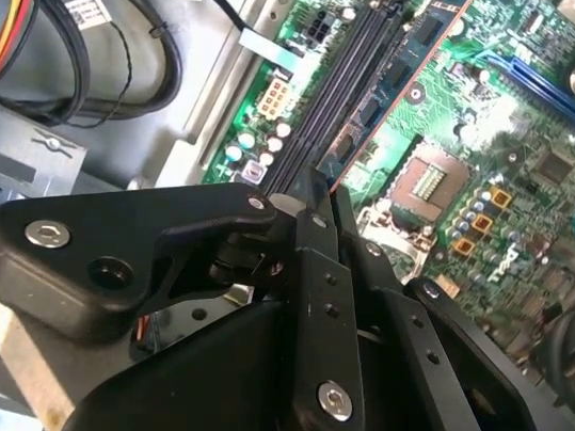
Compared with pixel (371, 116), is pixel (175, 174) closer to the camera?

Nope.

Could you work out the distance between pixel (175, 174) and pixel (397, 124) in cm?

12.7 centimetres.

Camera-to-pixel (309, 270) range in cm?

9.2 centimetres.

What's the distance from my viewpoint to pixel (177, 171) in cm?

23.8 centimetres.

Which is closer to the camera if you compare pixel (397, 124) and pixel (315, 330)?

Pixel (315, 330).

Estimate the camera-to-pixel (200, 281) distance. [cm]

10.4 centimetres.

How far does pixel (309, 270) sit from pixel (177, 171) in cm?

16.4 centimetres.

